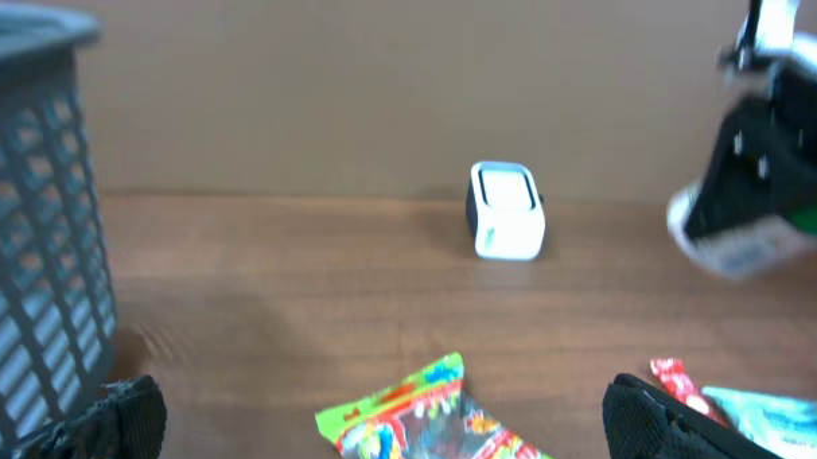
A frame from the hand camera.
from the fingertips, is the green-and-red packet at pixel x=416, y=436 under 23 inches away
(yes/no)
Yes.
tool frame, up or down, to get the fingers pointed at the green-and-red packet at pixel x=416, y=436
Down.
